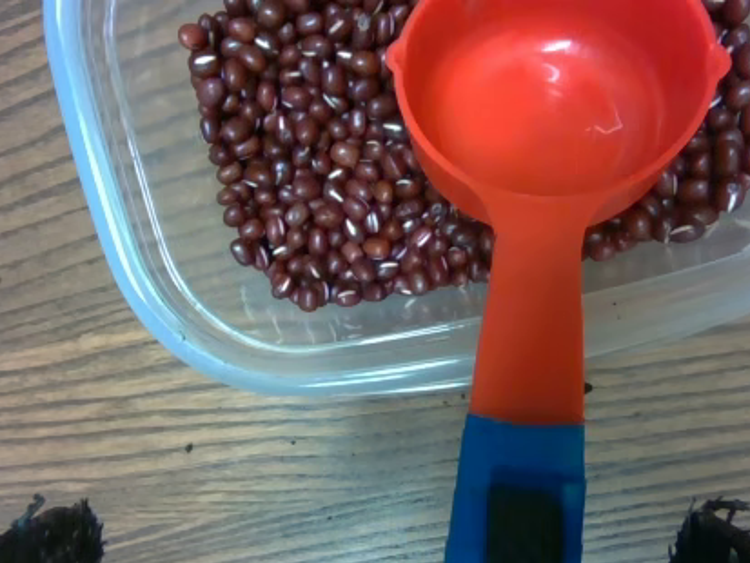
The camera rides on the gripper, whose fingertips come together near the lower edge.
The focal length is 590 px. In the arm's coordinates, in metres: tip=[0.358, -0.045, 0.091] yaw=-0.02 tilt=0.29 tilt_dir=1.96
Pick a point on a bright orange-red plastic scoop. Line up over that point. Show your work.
Bright orange-red plastic scoop: pixel (554, 89)
Going straight down, the gripper lands at: (428, 385)
Error right in the image ≈ 0.030 m
Error up in the image ≈ 0.083 m
Image right, in the arm's axes = (cos(yaw), sin(yaw)) = (cos(-0.02), sin(-0.02)) = (1.000, -0.020)
Image up, in the arm's axes = (-sin(yaw), cos(yaw)) = (0.020, 1.000)
Move = error right × image right + error up × image up = 0.030 × (1.000, -0.020) + 0.083 × (0.020, 1.000) = (0.032, 0.082) m
Target = tip + move = (0.358, -0.045) + (0.032, 0.082) = (0.390, 0.037) m
Length of the move = √(0.032² + 0.082²) = 0.088 m
Already lined up (within 0.02 m)? 0.088 ≥ 0.02, so no
